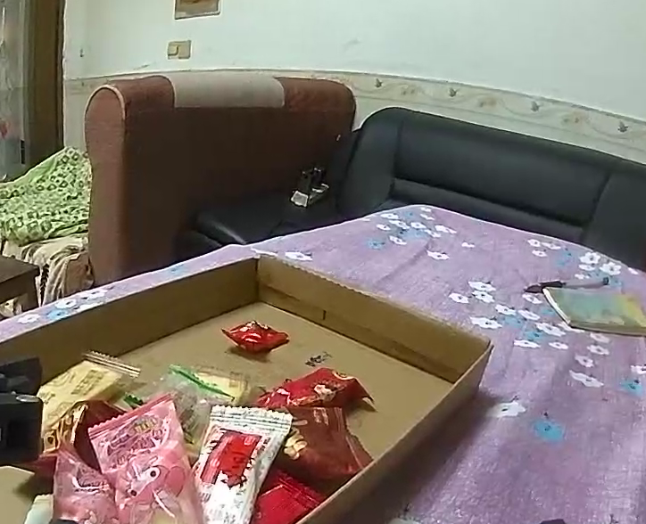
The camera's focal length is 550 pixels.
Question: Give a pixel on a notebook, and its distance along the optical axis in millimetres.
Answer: column 605, row 308, 497 millimeters

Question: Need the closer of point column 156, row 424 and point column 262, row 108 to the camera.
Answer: point column 156, row 424

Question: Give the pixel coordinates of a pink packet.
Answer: column 145, row 491

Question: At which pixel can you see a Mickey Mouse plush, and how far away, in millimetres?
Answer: not in frame

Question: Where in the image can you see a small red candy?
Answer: column 254, row 335

